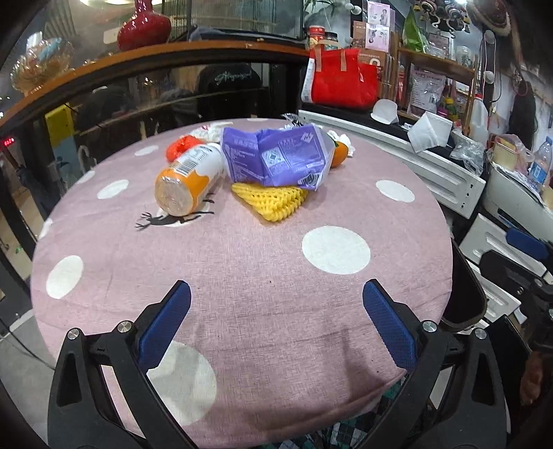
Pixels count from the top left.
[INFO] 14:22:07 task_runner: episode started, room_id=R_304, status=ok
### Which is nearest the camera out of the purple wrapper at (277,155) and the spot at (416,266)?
Going with the spot at (416,266).

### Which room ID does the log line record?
R_304

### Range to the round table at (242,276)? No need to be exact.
It's 18 cm away.

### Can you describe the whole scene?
A rounded table with a spotted cloth stands in a cluttered room, with a small group of colourful items gathered toward its far side. Behind and to the right are shelves and white drawers crowded with belongings, including a bright red bag. Dark gripper fingers with blue pads reach in from the bottom and right edges.

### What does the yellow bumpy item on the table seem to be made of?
It seems to be made of a soft, fluffy fabric such as microfiber.

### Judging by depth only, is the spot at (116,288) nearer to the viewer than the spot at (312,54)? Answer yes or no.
yes

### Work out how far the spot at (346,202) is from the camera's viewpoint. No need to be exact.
The depth is 27 cm.

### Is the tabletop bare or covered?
It is covered with a pinkish cloth that has white polka dots.

